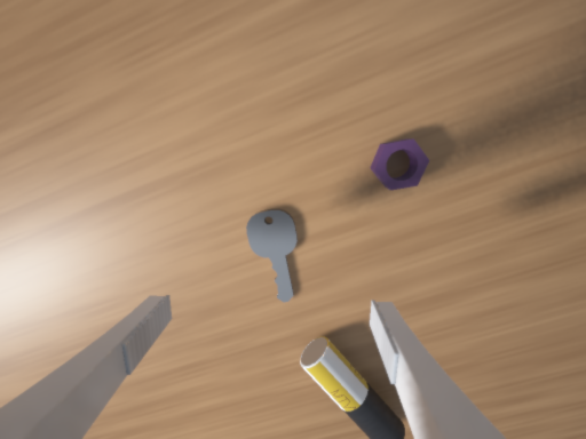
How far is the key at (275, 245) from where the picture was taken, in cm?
Approximately 14.3cm
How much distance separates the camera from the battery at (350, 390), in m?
Approximately 0.145m
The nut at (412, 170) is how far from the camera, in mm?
Approximately 128mm
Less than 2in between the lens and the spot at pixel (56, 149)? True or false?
False
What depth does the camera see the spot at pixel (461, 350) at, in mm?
Approximately 156mm
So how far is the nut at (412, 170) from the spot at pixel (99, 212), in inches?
Approximately 5.8in
